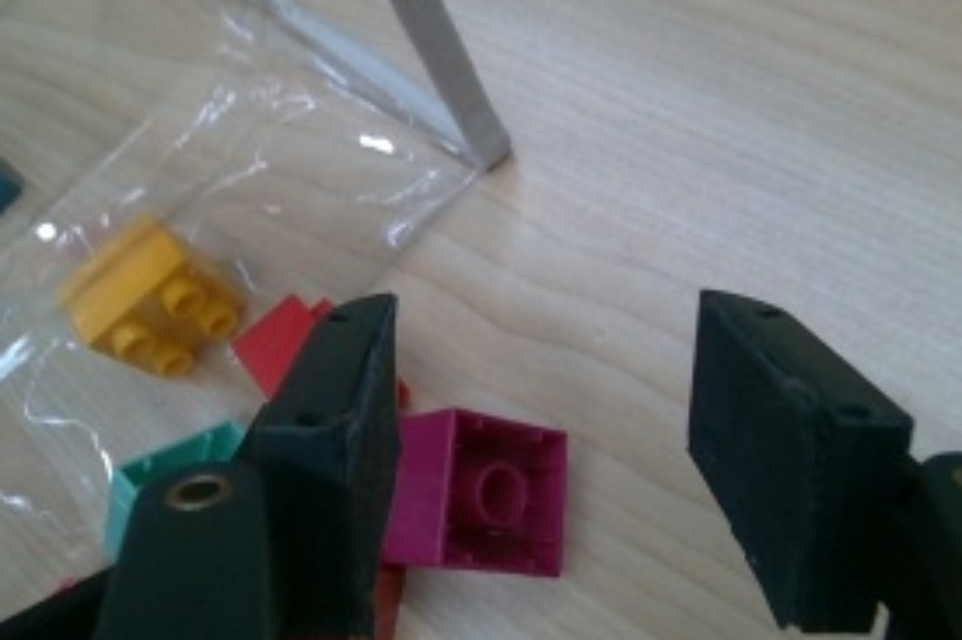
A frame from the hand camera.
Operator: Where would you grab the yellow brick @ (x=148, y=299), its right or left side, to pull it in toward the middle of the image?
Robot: right
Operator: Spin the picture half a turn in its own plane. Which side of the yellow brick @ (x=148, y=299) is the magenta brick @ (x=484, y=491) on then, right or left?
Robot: left
